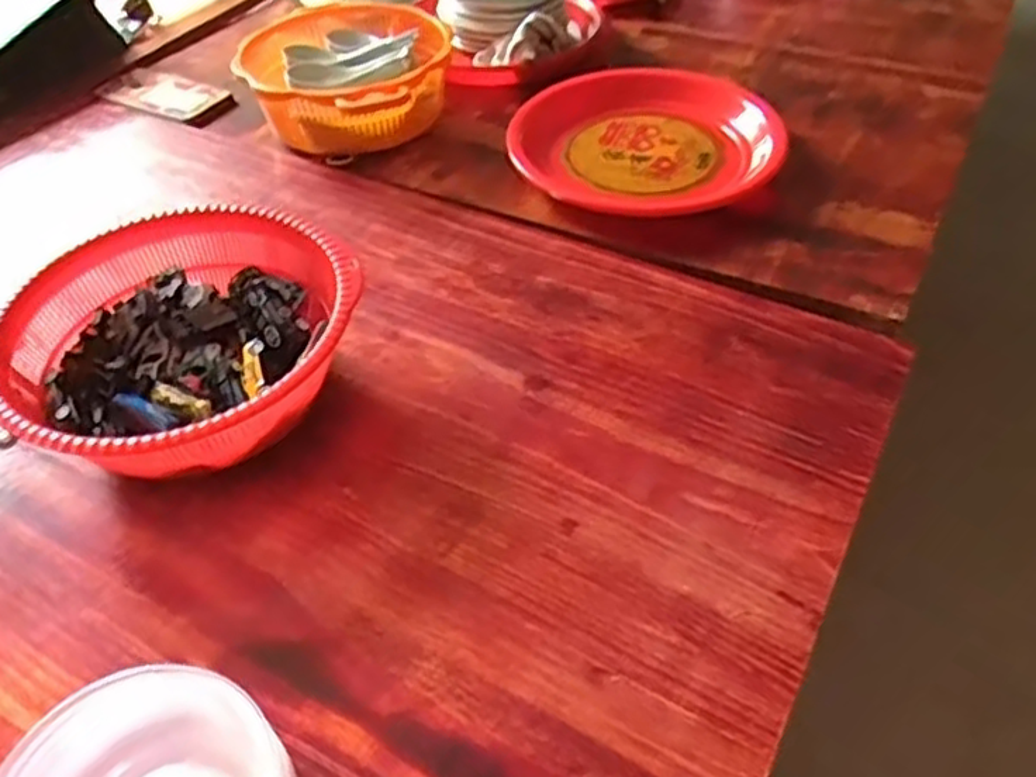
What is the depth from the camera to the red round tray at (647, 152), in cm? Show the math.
Opposite edges: (505, 141), (789, 141)
Actual size parallel to the image plane ~ 27.7 cm
Size in the image = 789 - 505 = 284 px
Focal length ~ 840 px
Distance = focal length * actual size / size in the image = 840 * 27.7 / 284 = 81.9 cm
